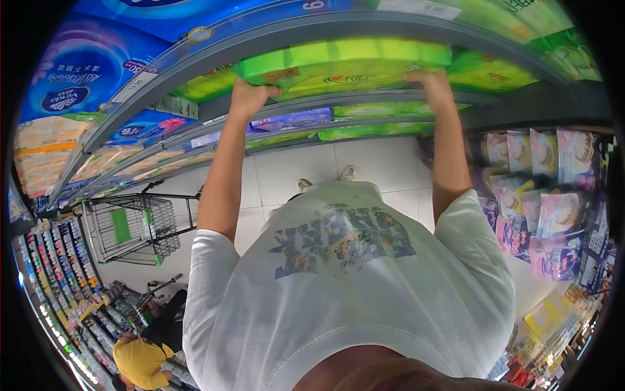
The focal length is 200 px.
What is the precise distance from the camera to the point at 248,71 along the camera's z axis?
0.744 ft

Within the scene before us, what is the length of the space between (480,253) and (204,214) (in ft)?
1.345

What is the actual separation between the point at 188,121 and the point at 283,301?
58.3 centimetres

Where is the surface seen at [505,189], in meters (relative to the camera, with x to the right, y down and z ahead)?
(0.615, -0.026, 0.433)

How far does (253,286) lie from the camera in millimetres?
218

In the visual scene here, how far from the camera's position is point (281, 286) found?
0.214 m

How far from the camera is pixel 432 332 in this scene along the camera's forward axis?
0.136m

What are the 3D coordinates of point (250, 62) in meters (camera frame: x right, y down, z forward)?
(-0.093, -0.189, 0.221)

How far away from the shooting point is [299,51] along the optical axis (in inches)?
8.59

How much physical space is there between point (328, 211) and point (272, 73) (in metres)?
0.231

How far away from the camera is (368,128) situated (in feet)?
3.418

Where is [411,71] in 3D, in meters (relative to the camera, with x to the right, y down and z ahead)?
(0.166, -0.222, 0.272)

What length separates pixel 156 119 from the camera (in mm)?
379

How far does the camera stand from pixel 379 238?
0.254 meters

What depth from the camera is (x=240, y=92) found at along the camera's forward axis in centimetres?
28.3

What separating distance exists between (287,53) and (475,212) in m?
0.374
